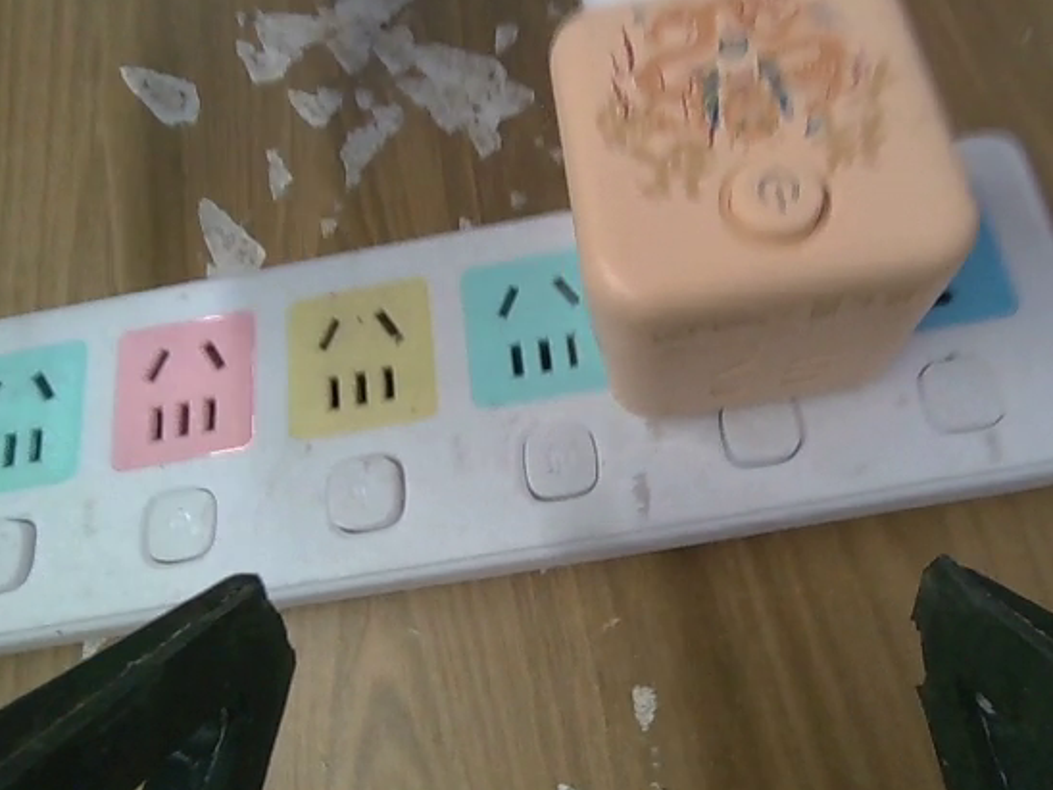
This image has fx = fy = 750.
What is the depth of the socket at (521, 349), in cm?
17.0
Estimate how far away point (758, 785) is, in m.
0.16
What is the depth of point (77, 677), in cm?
7.0
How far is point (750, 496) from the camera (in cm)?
15.2
